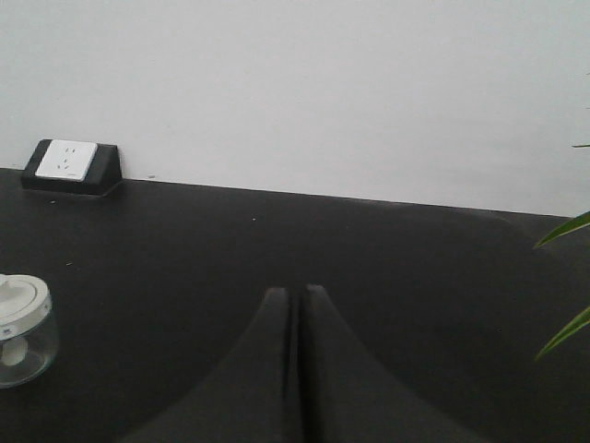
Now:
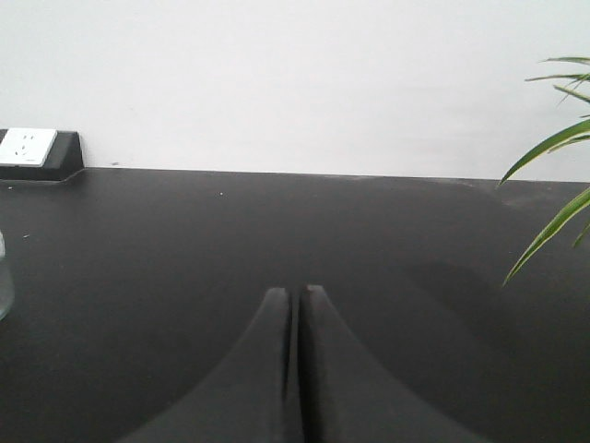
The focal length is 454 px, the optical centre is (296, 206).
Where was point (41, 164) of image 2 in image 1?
[82, 179]
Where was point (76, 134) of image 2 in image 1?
[115, 147]
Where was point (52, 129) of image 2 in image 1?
[92, 143]
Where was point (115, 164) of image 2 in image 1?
[152, 177]
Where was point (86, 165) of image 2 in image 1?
[124, 177]
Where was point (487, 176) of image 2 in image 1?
[522, 210]
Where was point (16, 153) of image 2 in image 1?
[58, 167]
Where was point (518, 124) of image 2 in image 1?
[560, 159]
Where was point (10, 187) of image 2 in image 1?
[53, 201]
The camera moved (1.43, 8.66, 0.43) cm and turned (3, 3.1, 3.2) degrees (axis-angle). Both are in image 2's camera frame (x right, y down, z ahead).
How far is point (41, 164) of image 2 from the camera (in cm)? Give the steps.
Same point in image 1: (82, 179)
Lens distortion: small
Corrected for the turn = (82, 179) rotated by (-3, -3.1, -3.2) degrees = (51, 215)
Disparity in y = 215 - 164 = 51 px
Pixels from centre = 215 - 206 = 9 px
Depth = (focal length * move down - pixels from centre * move ahead) / disparity = (454 * 8.66 - 9 * 0.43) / 51 = (3931.64 - 3.87) / 51 = 3927.77 / 51 = 77.0 cm
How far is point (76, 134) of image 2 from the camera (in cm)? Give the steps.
Same point in image 1: (115, 147)
Lens distortion: small
Corrected for the turn = (115, 147) rotated by (-3, -3.1, -3.2) degrees = (84, 181)
Disparity in y = 181 - 134 = 47 px
Pixels from centre = 181 - 206 = -25 px
Depth = (focal length * move down - pixels from centre * move ahead) / disparity = (454 * 8.66 - (-25) * 0.43) / 47 = (3931.64 - (-10.75)) / 47 = 3942.39 / 47 = 83.9 cm
